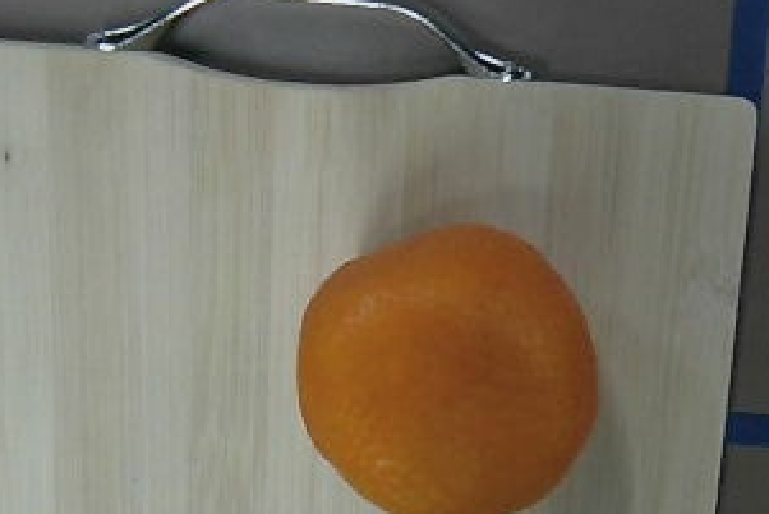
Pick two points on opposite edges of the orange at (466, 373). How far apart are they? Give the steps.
Physical span ≈ 6.3 cm
Edge pixels: (310, 431), (585, 329)
Apparent span = √((585 - 310)² + (431 - 329)²) = 293 px
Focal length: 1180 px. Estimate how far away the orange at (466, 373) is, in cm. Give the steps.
Distance from the camera = focal length × physical span / apparent span = 1180 × 6.3 / 293 = 25.4 cm
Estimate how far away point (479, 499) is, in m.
0.247
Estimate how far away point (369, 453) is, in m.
0.245
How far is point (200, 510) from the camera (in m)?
0.296
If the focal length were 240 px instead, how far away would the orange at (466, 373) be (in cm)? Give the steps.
Distance from the camera = focal length × physical span / apparent span = 240 × 6.3 / 293 = 5.2 cm
